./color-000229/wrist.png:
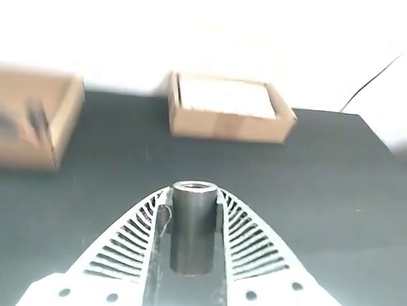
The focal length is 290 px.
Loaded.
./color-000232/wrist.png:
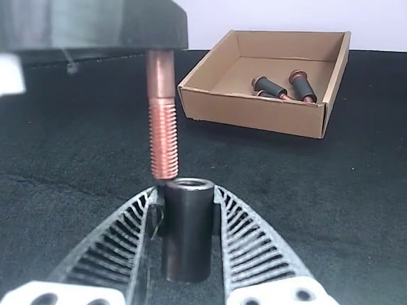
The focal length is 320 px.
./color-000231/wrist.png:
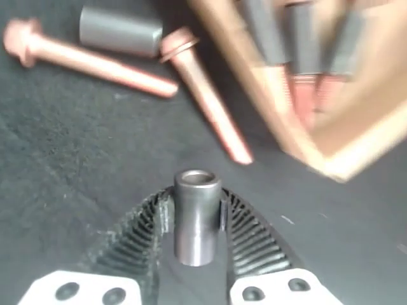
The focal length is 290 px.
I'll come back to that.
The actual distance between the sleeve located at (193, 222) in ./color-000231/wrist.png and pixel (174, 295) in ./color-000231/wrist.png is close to 9 cm.
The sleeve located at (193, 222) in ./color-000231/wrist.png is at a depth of 12 cm.
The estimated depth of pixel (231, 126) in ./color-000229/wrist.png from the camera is 43 cm.
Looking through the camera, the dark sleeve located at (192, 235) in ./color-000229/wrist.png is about 12 cm away.
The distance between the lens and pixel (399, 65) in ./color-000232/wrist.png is 37 cm.
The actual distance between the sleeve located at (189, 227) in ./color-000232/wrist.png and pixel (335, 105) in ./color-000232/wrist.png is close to 27 cm.
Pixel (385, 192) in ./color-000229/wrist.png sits 44 cm from the camera.
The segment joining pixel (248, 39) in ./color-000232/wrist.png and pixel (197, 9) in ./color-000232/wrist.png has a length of 10 cm.
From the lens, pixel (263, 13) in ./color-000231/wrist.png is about 11 cm away.
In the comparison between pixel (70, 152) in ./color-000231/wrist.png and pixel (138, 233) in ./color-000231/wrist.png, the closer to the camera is pixel (138, 233) in ./color-000231/wrist.png.
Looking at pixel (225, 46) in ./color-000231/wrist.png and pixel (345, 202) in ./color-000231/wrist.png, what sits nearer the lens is pixel (225, 46) in ./color-000231/wrist.png.
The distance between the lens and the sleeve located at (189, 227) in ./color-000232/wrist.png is 12 cm.
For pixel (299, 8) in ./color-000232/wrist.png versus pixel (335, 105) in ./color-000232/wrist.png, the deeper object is pixel (299, 8) in ./color-000232/wrist.png.
